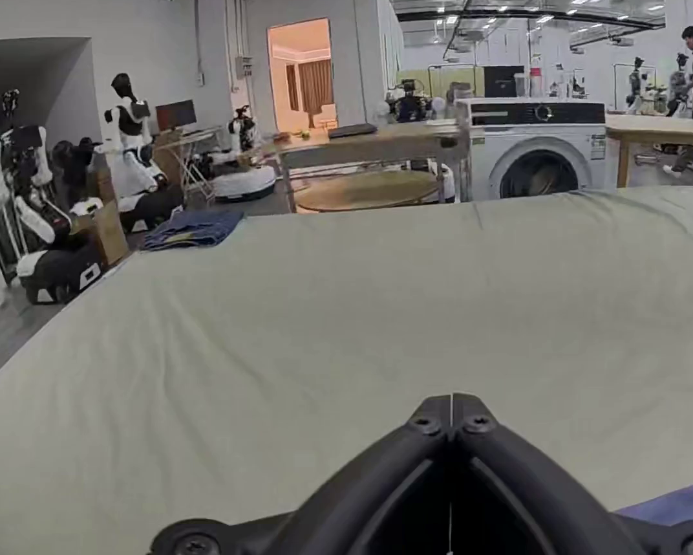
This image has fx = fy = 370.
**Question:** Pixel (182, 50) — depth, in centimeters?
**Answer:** 494.8 cm.

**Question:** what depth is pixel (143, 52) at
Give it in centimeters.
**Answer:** 426.9 cm.

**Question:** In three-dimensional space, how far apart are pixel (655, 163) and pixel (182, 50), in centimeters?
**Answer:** 718.2 cm.

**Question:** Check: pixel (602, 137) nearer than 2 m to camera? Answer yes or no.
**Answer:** Yes.

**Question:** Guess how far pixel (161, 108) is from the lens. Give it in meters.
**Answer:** 4.467 m.

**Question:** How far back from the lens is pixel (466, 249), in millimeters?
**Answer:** 721 mm.

